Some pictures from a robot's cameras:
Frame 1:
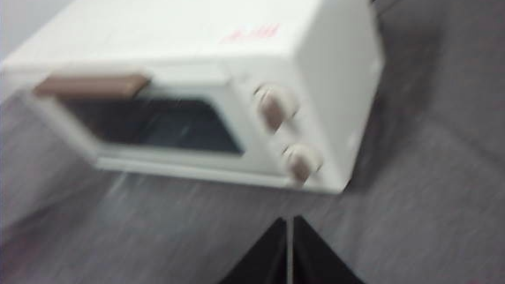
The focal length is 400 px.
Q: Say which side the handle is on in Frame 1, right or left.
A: left
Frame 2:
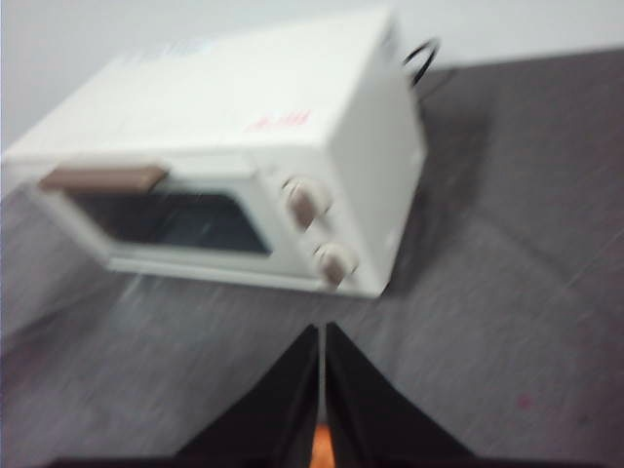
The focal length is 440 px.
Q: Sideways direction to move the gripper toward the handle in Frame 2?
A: left
